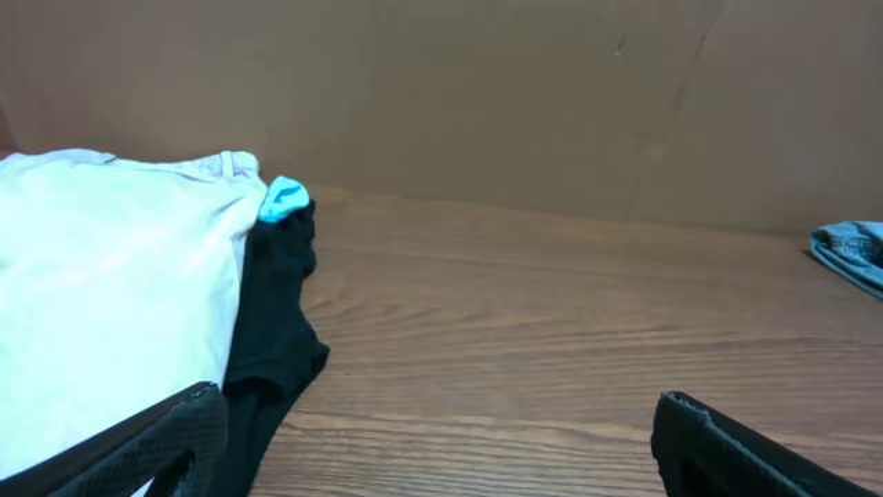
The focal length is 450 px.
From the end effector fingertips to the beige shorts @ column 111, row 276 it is 30.2 cm.
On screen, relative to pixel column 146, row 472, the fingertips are higher.
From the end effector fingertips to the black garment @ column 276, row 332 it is 26.0 cm.
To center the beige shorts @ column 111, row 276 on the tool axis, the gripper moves 22.3 cm left and 7.5 cm down.
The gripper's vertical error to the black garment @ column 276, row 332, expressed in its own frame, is 12.4 cm down.
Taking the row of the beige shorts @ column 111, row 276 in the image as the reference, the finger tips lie below it.
